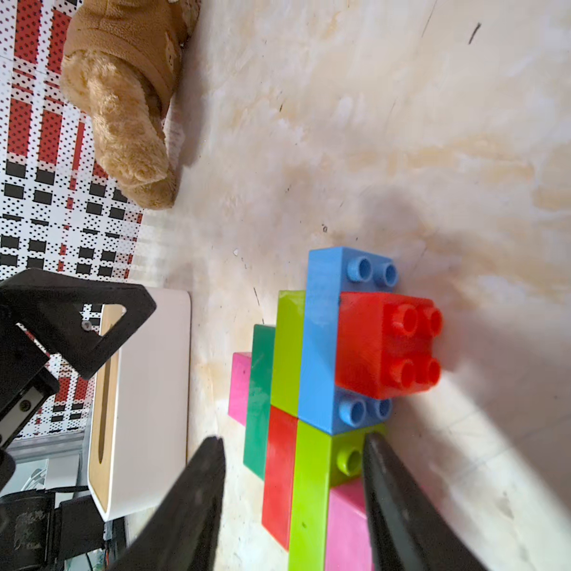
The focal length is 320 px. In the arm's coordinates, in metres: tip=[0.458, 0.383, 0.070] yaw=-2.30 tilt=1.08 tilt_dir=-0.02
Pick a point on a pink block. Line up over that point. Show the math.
Pink block: at (240, 381)
Spot straight below the gripper: (396, 442)
Offset right in the picture ≈ -0.071 m
Offset up in the picture ≈ 0.021 m
Picture right, in the arm's axes = (cos(yaw), sin(yaw)) = (cos(-2.30), sin(-2.30)) = (-0.666, -0.746)
Picture up, in the arm's axes = (-sin(yaw), cos(yaw)) = (0.746, -0.666)
Move = offset right × picture right + offset up × picture up = -0.071 × (-0.666, -0.746) + 0.021 × (0.746, -0.666) = (0.063, 0.039) m
Goal = tip + move = (0.458, 0.383) + (0.063, 0.039) = (0.521, 0.422) m
Distance to move = √(0.063² + 0.039²) = 0.074 m
Lined up already (within 0.02 m)? 0.074 ≥ 0.02, so no
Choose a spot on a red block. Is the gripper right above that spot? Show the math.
Red block: at (388, 326)
Spot straight below the gripper: (396, 442)
Offset right in the picture ≈ 0.019 m (measured in the arm's xy plane; from this camera angle, the point appears left of the landing spot)
Offset up in the picture ≈ 0.039 m
Picture right, in the arm's axes = (cos(yaw), sin(yaw)) = (cos(-2.30), sin(-2.30)) = (-0.666, -0.746)
Picture up, in the arm's axes = (-sin(yaw), cos(yaw)) = (0.746, -0.666)
Move = offset right × picture right + offset up × picture up = 0.019 × (-0.666, -0.746) + 0.039 × (0.746, -0.666) = (0.016, -0.040) m
Goal = tip + move = (0.458, 0.383) + (0.016, -0.040) = (0.474, 0.343) m
Distance to move = √(0.016² + (-0.040)²) = 0.043 m
Lined up (within 0.02 m)? 0.043 ≥ 0.02, so no
